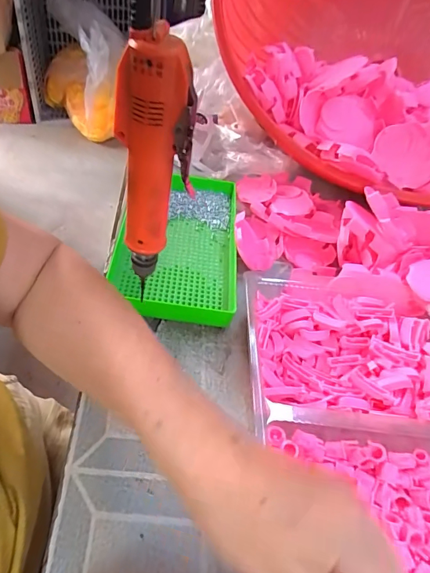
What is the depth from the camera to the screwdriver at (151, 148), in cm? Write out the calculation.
Edge pixels: (153, 24), (142, 297)
Actual span parallel to the image plane ≈ 19.6 cm
Span in pixels = √((153 − 142)² + (297 − 24)²) = 273 px
Focal length ≈ 390 px
Distance from the camera = focal length × actual span ÷ span in pixels = 390 × 19.6 ÷ 273 = 28.0 cm
